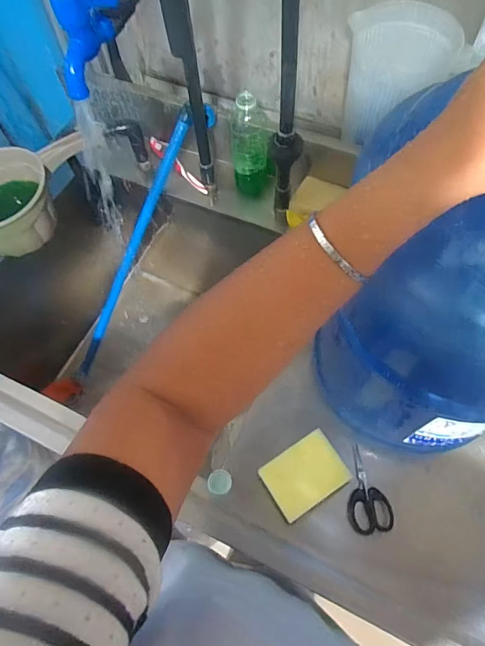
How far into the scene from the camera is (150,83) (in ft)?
3.17

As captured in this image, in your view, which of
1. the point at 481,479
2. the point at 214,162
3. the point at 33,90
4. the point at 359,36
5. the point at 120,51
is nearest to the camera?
the point at 481,479

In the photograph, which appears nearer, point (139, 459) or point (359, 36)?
point (139, 459)

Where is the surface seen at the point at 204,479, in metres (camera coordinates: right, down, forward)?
(-0.052, 0.212, 0.547)

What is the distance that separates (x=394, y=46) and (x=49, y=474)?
658mm

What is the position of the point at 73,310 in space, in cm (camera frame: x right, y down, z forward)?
(-41.1, -3.0, 100.4)

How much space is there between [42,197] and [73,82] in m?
0.35

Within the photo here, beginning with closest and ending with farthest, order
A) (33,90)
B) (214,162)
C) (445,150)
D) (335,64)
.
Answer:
(445,150)
(335,64)
(214,162)
(33,90)

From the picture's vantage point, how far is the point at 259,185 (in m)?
0.81

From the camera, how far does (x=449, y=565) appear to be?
505mm

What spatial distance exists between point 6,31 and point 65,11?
0.72m

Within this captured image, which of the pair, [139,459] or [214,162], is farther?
[214,162]

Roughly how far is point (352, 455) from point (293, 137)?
472mm

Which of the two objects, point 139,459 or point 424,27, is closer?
point 139,459

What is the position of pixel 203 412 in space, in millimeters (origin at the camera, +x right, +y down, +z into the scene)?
(-25, 58, 264)

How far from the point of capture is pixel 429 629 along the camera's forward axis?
47.6 cm

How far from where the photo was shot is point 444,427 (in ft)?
1.36

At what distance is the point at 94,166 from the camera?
485 millimetres

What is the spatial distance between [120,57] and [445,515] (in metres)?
1.07

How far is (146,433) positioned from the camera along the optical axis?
23.1 centimetres

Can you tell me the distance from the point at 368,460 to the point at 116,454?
1.447 ft

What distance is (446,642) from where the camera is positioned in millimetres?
464

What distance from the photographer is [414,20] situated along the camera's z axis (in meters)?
0.59
